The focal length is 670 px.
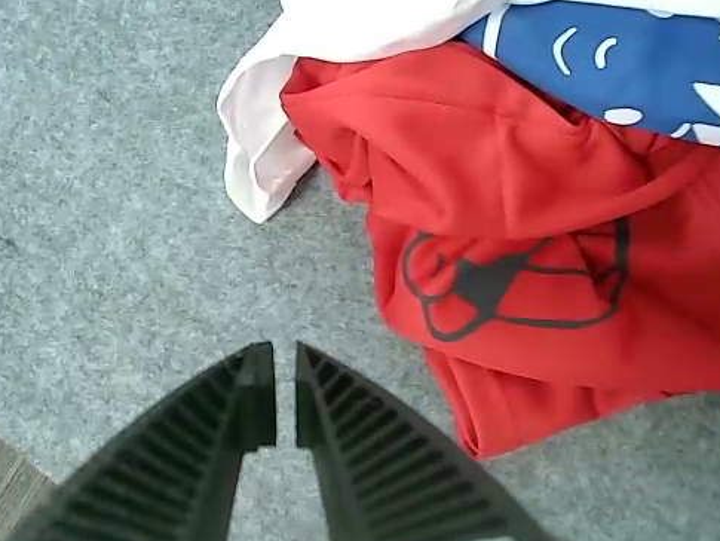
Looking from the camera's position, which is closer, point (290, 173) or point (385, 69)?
point (385, 69)

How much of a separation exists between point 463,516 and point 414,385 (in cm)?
19.0

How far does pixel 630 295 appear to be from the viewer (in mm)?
251

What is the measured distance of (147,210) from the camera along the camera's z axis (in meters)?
0.292

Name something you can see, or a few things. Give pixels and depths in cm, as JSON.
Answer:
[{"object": "red shirt", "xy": [538, 262], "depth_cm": 24.6}]

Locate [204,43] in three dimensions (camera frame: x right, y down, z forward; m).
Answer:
(-0.068, -0.099, 0.288)

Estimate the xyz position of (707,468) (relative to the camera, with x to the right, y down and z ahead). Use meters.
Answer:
(0.129, 0.074, 0.263)

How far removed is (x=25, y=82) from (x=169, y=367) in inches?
5.83

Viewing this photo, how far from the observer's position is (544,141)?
0.737 ft

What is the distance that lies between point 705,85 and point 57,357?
276 millimetres

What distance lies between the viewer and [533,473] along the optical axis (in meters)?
0.270

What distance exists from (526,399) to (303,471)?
0.099 meters

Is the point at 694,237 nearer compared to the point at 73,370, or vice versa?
the point at 694,237

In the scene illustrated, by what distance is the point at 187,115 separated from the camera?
0.289 meters

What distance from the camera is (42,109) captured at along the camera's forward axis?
29.8 centimetres

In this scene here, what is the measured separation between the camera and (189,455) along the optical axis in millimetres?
100

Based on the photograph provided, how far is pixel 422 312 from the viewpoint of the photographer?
0.241 metres
